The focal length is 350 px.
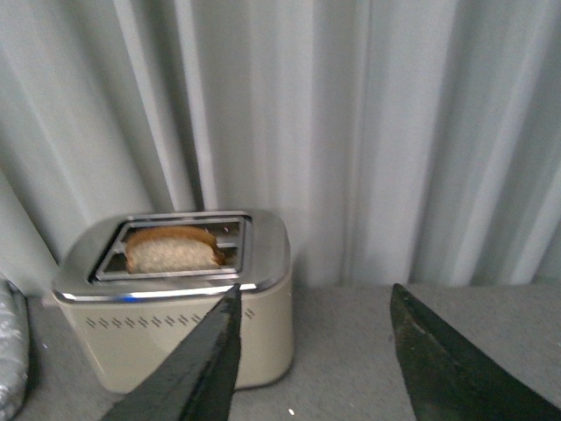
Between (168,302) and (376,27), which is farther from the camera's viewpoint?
(376,27)

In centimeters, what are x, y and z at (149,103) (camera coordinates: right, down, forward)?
(-16.8, -14.3, 44.4)

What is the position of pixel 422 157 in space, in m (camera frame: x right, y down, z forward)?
(0.186, -0.076, 0.459)

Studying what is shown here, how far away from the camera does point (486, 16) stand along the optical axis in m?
0.408

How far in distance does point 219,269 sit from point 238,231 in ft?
0.237

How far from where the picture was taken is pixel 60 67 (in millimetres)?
401

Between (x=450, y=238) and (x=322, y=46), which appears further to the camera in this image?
(x=450, y=238)

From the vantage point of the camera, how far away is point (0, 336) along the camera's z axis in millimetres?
470

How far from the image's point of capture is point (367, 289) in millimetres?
585

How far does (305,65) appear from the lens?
41.1 cm

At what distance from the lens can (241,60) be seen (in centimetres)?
44.3

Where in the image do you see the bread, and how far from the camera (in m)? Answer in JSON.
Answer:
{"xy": [171, 251], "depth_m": 0.350}

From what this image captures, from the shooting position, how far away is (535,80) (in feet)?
1.353

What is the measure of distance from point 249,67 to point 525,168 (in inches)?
16.75

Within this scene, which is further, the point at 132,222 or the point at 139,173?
the point at 139,173

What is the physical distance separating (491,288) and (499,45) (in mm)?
375

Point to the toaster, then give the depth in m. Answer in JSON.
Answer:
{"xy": [176, 297], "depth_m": 0.335}

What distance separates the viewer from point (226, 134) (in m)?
0.485

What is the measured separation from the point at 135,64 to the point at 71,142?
0.131m
